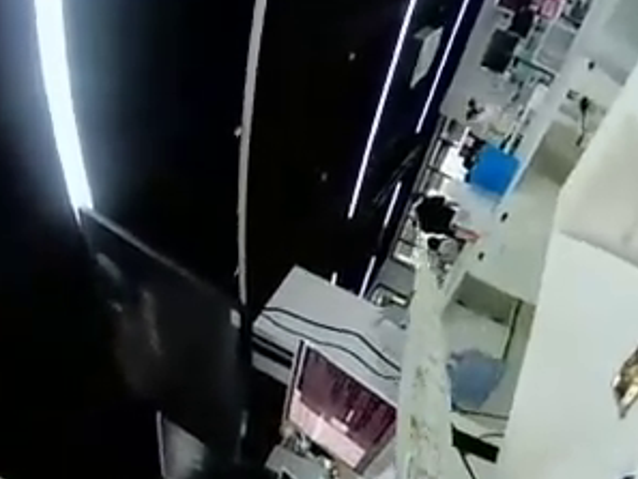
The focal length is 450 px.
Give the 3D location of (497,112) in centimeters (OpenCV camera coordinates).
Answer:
(210.8, -162.1, 511.0)

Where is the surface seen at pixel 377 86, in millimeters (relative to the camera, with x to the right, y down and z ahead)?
(574, -1679, 4732)

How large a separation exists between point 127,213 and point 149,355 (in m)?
2.060

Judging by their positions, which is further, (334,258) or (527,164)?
(334,258)

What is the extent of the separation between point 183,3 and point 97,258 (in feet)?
6.520

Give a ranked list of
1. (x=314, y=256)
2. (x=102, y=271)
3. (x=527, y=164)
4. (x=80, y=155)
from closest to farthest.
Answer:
(x=102, y=271), (x=80, y=155), (x=527, y=164), (x=314, y=256)

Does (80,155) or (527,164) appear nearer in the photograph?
(80,155)

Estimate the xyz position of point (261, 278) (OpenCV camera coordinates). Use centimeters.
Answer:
(-61.8, 39.7, 476.7)

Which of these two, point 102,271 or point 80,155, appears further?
point 80,155

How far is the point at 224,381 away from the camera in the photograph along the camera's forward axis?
0.733 m

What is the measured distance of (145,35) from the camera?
2.093 m

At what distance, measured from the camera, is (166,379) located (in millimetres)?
877

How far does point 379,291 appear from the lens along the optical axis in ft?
18.655

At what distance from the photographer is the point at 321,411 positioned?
82.6 centimetres

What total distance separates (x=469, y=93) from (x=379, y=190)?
5.594ft

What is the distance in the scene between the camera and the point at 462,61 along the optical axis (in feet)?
17.112

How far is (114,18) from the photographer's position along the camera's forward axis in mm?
1870

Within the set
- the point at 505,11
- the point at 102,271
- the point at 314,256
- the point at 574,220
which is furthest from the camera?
the point at 314,256

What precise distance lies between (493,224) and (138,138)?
2233 mm

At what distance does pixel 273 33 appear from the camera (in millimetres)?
3023

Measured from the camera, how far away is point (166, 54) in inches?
90.51

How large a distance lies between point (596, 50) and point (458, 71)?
4698mm

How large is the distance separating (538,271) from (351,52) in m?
2.594
